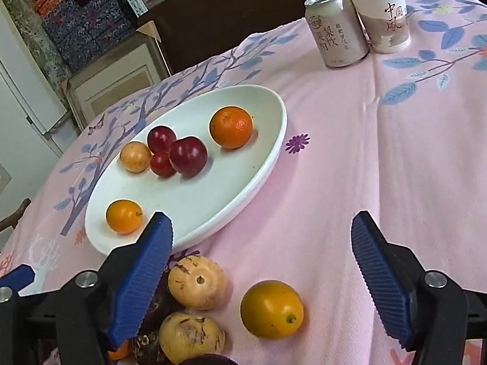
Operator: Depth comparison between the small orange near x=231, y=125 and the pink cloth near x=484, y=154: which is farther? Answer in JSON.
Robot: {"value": "small orange"}
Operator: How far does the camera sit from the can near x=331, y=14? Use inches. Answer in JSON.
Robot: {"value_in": 13.7}
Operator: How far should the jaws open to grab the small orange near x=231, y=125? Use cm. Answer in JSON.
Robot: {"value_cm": 4.4}
